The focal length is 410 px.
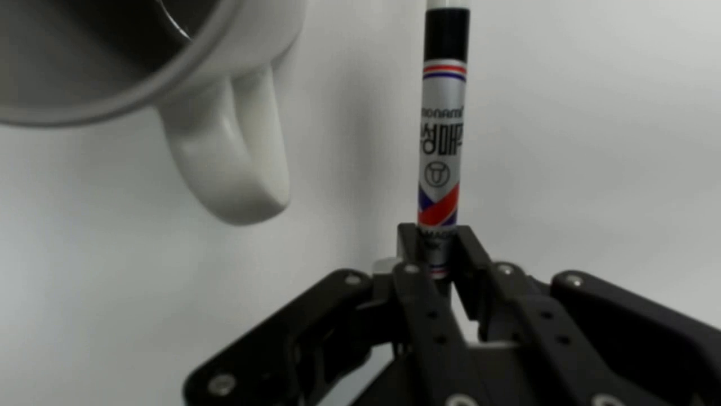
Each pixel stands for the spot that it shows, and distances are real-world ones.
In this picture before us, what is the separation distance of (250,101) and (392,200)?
9.0 cm

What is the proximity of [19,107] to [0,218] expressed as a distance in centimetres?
18.9

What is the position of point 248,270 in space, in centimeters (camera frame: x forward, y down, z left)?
(22.3, 3.5, 6.2)

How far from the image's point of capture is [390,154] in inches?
8.06

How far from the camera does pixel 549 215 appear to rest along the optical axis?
0.712ft

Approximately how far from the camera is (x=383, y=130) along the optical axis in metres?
0.201

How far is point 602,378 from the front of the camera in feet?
0.248

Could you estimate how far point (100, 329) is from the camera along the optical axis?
0.233 metres

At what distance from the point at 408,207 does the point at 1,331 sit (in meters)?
0.237

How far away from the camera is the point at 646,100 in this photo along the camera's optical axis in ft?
0.654

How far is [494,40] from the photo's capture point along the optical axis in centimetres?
18.9

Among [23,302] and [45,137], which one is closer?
[45,137]

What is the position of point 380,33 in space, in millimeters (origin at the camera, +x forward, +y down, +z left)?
(187, -78, -8)

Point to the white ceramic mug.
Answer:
[265,40]

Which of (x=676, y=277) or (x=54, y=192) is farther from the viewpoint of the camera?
(x=676, y=277)

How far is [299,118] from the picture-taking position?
198mm

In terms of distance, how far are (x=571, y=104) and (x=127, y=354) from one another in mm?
275

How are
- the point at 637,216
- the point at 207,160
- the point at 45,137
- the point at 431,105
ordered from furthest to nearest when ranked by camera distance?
the point at 637,216 → the point at 45,137 → the point at 431,105 → the point at 207,160
